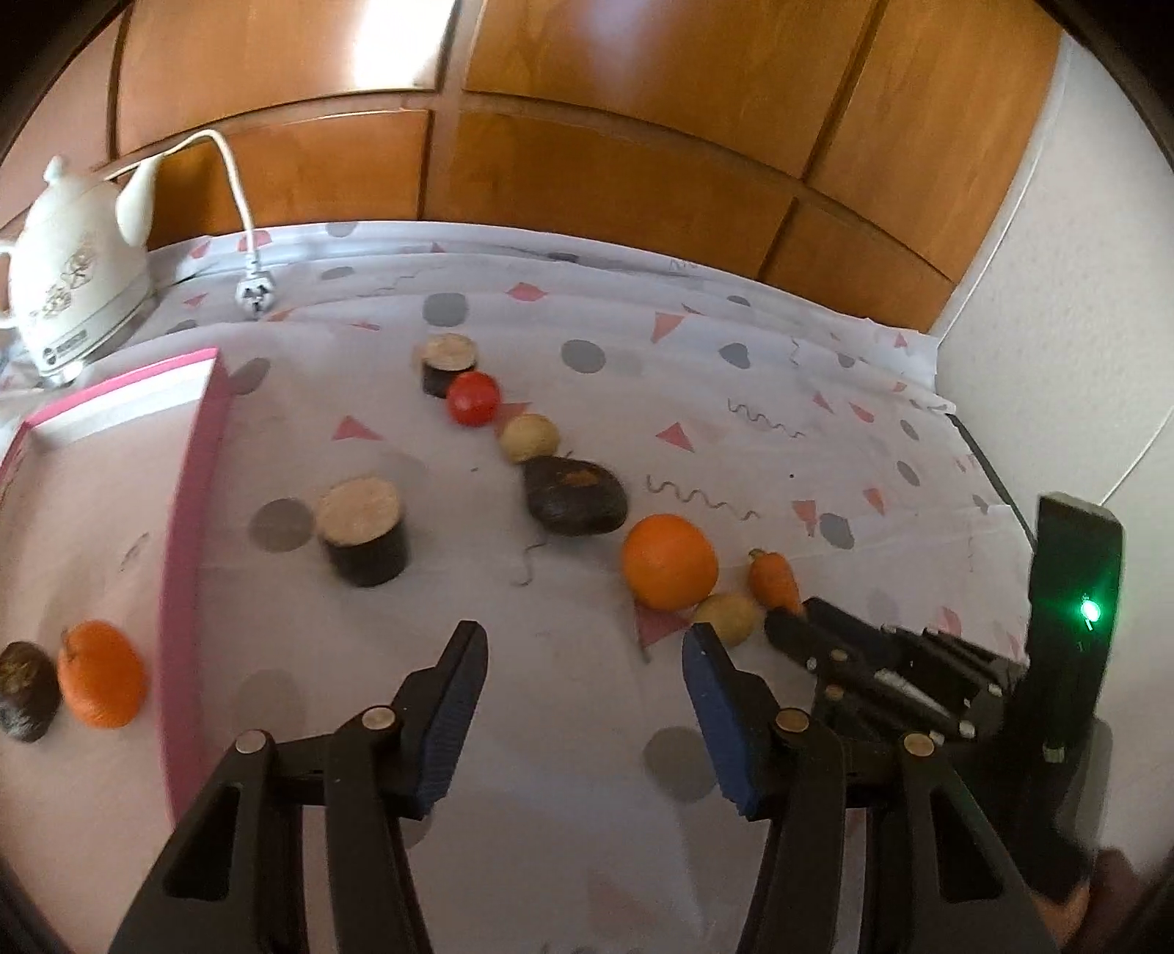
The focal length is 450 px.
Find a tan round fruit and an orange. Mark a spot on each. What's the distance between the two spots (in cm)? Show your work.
Tan round fruit: at (731, 614), depth ≈ 17.1 cm
Orange: at (670, 561), depth ≈ 17.0 cm
Gap in the image plane ≈ 3.5 cm
Depth gap = 17.1 − 17.0 = 0.1 cm
Straight-line distance = √(gap in the image plane² + depth gap²) = √(3.5² + 0.1²) = 3.5 cm
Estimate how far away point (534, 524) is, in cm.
20.0
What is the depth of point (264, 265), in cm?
29.3
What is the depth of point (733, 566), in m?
0.216
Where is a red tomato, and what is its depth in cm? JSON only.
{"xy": [475, 395], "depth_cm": 21.9}
